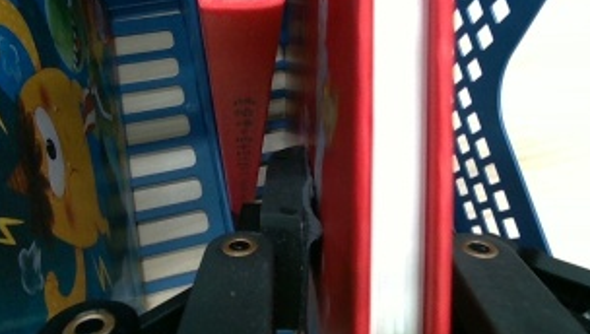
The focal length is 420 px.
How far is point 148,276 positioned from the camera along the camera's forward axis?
0.909 ft

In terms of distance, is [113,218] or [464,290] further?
[113,218]

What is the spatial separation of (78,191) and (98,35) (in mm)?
129

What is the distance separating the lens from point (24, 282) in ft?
0.423

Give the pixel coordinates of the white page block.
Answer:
(394,125)

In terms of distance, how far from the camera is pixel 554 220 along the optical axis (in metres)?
0.331

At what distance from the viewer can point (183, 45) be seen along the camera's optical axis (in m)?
0.322

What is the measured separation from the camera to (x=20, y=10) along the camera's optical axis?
0.158 m

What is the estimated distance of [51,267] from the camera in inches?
5.85

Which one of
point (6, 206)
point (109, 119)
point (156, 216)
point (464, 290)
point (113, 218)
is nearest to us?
point (464, 290)

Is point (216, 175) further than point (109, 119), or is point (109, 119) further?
point (216, 175)

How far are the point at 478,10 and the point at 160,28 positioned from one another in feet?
0.746

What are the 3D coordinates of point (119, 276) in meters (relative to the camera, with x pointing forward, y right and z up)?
(0.223, -0.093, -0.058)

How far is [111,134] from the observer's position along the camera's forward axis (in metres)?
0.260

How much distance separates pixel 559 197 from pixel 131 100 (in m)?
0.343

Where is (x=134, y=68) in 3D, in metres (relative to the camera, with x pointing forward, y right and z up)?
(0.312, -0.119, 0.073)

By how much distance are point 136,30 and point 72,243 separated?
0.668 ft

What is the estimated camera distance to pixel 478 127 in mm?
270
